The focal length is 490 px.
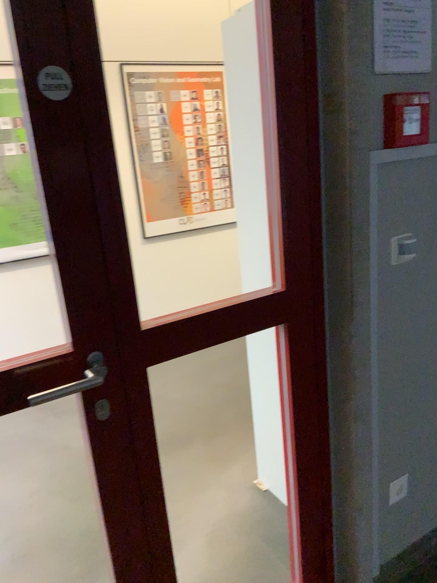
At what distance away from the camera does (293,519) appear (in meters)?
1.44

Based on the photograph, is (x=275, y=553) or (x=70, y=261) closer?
(x=70, y=261)

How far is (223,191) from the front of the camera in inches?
169

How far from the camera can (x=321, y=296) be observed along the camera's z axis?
4.43 feet

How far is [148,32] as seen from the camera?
3641 mm

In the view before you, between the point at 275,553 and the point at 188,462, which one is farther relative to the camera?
the point at 188,462

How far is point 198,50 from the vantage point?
382 centimetres

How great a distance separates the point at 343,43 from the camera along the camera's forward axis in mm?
1161

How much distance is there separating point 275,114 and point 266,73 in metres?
0.10

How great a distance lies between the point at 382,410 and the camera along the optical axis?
151 cm

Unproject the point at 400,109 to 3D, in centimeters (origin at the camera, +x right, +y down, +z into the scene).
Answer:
(48, -46, 126)

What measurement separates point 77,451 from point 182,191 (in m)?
2.27

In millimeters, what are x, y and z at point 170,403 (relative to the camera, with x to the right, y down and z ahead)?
(-288, 727, 2992)

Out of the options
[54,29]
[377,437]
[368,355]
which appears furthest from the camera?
[377,437]

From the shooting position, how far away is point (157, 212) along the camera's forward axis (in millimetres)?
3908

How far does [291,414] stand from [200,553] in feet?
2.87

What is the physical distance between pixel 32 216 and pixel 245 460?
7.48 feet

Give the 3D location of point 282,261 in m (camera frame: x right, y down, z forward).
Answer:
(0.17, -0.06, 1.24)

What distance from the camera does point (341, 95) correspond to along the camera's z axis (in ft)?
3.85

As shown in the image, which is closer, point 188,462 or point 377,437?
point 377,437

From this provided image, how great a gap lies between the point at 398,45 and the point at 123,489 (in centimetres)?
129

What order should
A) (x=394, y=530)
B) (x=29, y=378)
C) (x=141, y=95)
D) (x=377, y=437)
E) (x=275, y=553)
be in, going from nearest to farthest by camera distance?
1. (x=29, y=378)
2. (x=377, y=437)
3. (x=394, y=530)
4. (x=275, y=553)
5. (x=141, y=95)

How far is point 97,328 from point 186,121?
128 inches
